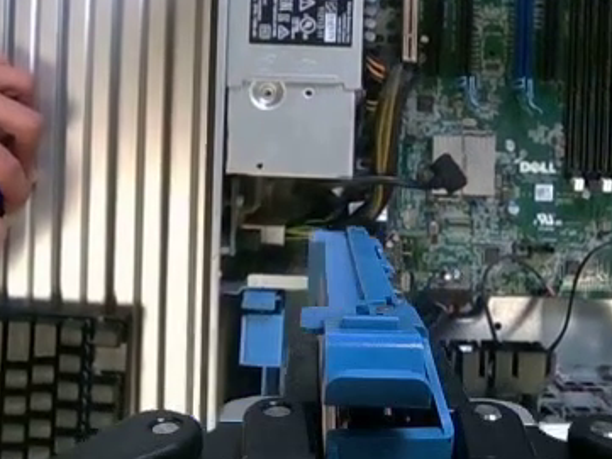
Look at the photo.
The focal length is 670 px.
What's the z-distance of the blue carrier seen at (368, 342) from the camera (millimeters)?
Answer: 119 millimeters
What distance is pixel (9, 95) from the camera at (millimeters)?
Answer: 466 millimeters
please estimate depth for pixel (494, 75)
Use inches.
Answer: 18.5 inches
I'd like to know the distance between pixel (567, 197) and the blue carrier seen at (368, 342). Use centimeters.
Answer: 40.5 centimeters
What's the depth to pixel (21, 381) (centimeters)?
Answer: 47.6 centimeters
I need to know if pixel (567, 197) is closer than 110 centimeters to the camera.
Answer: yes
